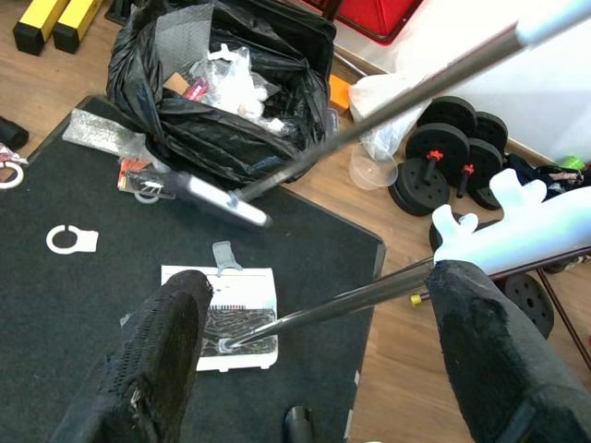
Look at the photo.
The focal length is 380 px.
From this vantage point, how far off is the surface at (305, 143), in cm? ~88.5 centimetres.
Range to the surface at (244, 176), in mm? ~901 millimetres.
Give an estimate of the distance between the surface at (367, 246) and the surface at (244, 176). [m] ~0.430 metres.
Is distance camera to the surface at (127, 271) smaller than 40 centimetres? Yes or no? No.
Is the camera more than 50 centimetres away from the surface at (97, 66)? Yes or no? Yes.
